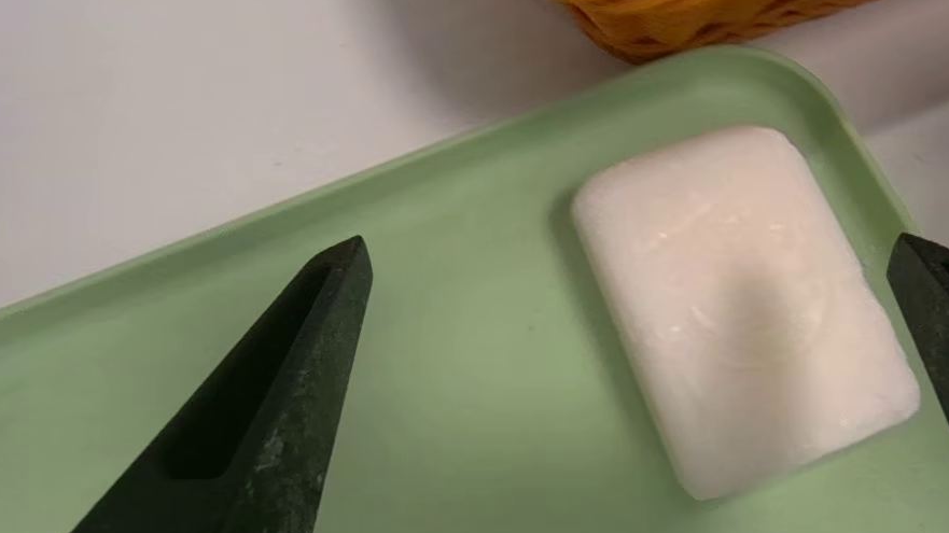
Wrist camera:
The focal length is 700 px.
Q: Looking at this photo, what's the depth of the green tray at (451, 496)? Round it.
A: ~0.18 m
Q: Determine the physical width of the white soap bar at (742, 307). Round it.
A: ~0.06 m
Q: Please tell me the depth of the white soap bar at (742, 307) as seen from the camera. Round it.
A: ~0.17 m
